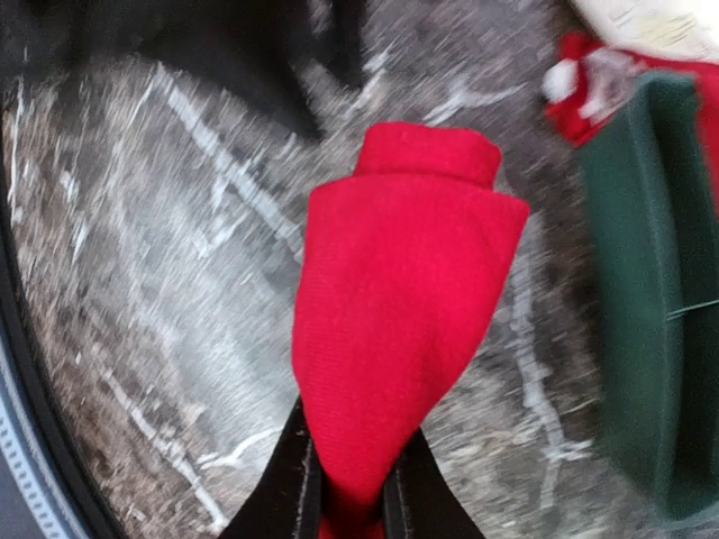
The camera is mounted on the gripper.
The estimated depth of the surface at (521, 257) from the camera is 21.4 cm.
The Euclidean distance from the surface at (491, 401) to the surface at (588, 403) measures 6.9 cm.
The camera is separated from the surface at (588, 403) by 20.5 cm.
A straight line from the surface at (595, 289) to the surface at (62, 215) would be 39.0 cm long.
The distance from the surface at (362, 387) to the surface at (23, 361) is 34.5 cm.
In the comparison between the surface at (362, 387) and the surface at (595, 289), the closer to the camera is the surface at (362, 387).
In this photo, of the surface at (491, 401) and the surface at (23, 361), the one closer to the camera is the surface at (491, 401).
